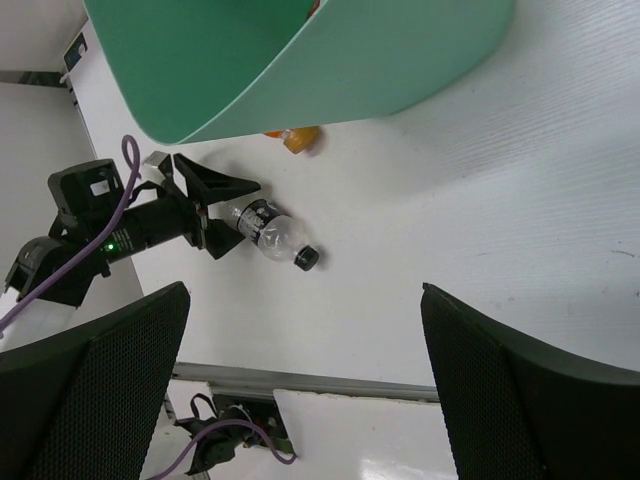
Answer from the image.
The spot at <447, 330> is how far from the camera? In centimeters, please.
11.8 cm
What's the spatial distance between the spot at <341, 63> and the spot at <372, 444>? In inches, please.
20.4 in
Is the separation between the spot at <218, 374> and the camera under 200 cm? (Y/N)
Y
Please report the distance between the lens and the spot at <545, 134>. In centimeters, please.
33.6 cm
